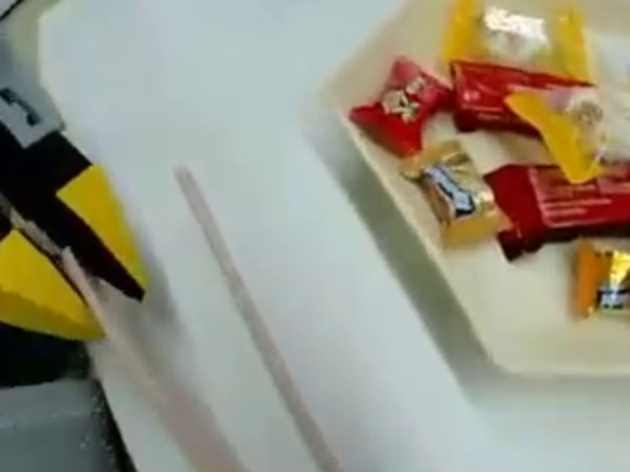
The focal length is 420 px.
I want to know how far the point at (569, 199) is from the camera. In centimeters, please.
12.7cm
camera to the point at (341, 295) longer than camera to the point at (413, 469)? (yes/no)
Yes
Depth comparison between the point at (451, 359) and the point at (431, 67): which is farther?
The point at (431, 67)
